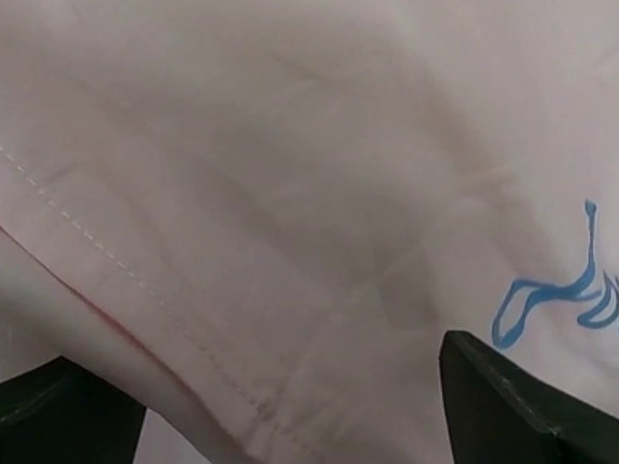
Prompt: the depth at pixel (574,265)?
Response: Depth: 17 centimetres.

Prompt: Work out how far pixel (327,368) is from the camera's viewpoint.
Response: Roughly 15 centimetres from the viewpoint.

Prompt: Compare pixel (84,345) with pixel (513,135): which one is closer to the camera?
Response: Looks like pixel (84,345).

